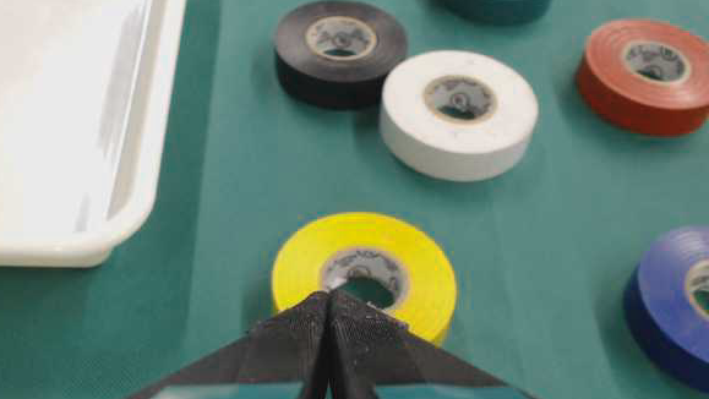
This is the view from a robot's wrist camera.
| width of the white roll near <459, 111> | 7 cm. |
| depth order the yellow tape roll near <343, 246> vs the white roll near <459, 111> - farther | The white roll. |
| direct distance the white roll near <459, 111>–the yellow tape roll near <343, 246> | 12 cm. |
